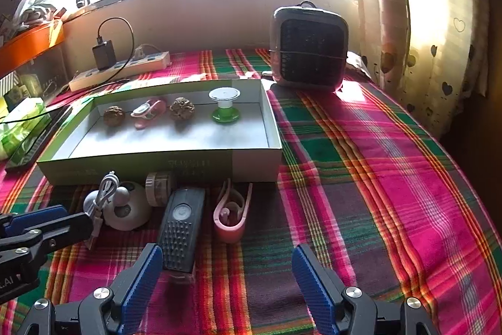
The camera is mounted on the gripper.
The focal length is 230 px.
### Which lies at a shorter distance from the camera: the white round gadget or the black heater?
white round gadget

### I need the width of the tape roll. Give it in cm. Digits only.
2.1

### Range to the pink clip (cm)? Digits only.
15.7

